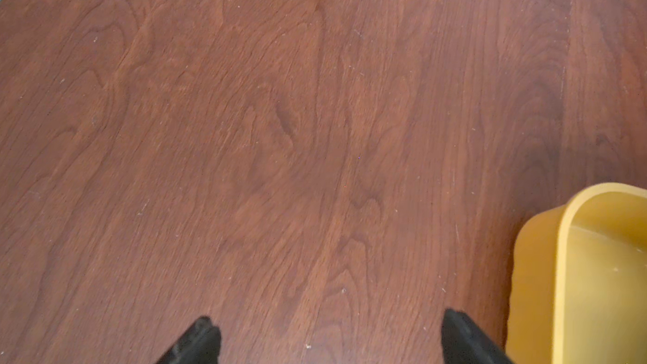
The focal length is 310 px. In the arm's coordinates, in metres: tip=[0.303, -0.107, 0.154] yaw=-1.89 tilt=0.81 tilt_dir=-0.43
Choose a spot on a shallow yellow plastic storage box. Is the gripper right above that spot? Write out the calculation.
Shallow yellow plastic storage box: at (625, 259)
Spot straight below the gripper: (314, 282)
Gap right in the image ≈ 0.260 m
Gap up in the image ≈ 0.013 m
Image right, in the arm's axes = (cos(yaw), sin(yaw)) = (cos(-1.89), sin(-1.89)) = (-0.314, -0.949)
Image up, in the arm's axes = (-sin(yaw), cos(yaw)) = (0.949, -0.314)
Move = gap right × image right + gap up × image up = 0.260 × (-0.314, -0.949) + 0.013 × (0.949, -0.314) = (-0.069, -0.251) m
New position = tip + move = (0.303, -0.107) + (-0.069, -0.251) = (0.234, -0.358) m
Distance to move = √((-0.069)² + (-0.251)²) = 0.260 m
Lined up (within 0.02 m)? 0.260 ≥ 0.02, so no
